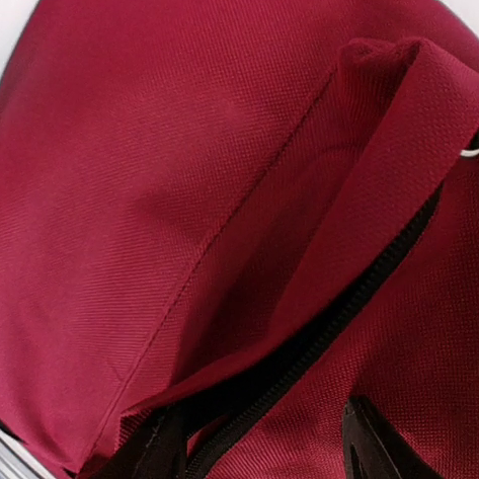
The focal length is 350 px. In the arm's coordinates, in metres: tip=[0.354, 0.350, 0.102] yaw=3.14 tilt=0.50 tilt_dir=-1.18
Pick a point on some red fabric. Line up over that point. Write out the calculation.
Red fabric: pixel (153, 175)
Going straight down, the gripper lands at: (274, 411)
Gap right in the picture ~ -0.042 m
Gap up in the picture ~ 0.072 m
Picture right, in the arm's axes = (cos(yaw), sin(yaw)) = (cos(3.14), sin(3.14)) = (-1.000, 0.002)
Picture up, in the arm's axes = (-sin(yaw), cos(yaw)) = (-0.002, -1.000)
Move = gap right * picture right + gap up * picture up = -0.042 * (-1.000, 0.002) + 0.072 * (-0.002, -1.000) = (0.042, -0.072) m
Target = tip + move = (0.354, 0.350) + (0.042, -0.072) = (0.396, 0.278) m
Length of the move = sqrt(0.042**2 + (-0.072)**2) = 0.083 m
Lined up before moving (within 0.02 m)? 0.083 >= 0.02, so no
